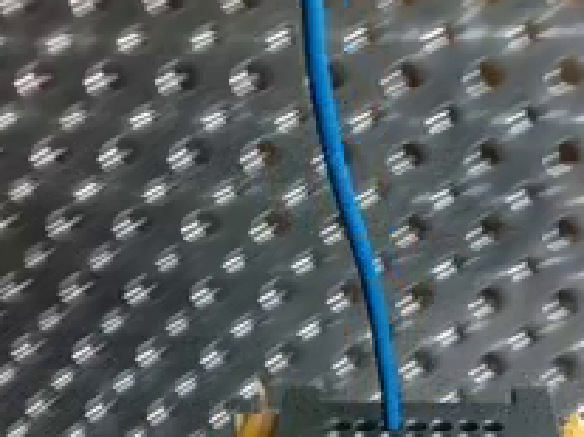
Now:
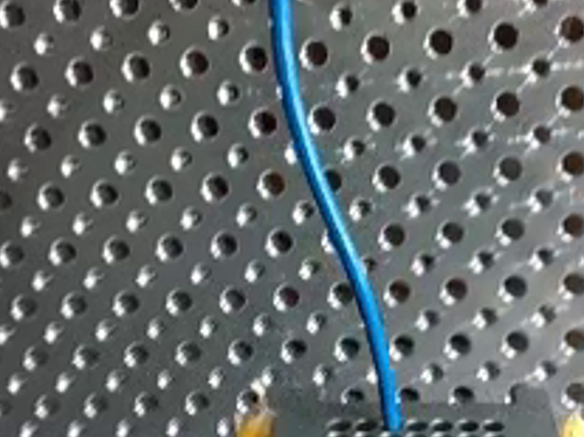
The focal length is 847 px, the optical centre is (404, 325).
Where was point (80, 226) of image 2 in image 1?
out of view
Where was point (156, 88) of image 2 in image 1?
out of view
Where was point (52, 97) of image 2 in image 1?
out of view
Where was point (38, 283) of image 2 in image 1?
out of view
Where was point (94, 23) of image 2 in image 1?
out of view
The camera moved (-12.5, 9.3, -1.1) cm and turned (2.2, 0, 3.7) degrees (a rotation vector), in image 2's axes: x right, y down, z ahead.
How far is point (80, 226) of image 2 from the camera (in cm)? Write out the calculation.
Same point in image 1: out of view, so can't triangulate
Depth by eye ≈ 30.4 cm
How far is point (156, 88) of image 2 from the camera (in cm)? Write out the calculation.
Same point in image 1: out of view, so can't triangulate
Depth by eye ≈ 28.1 cm
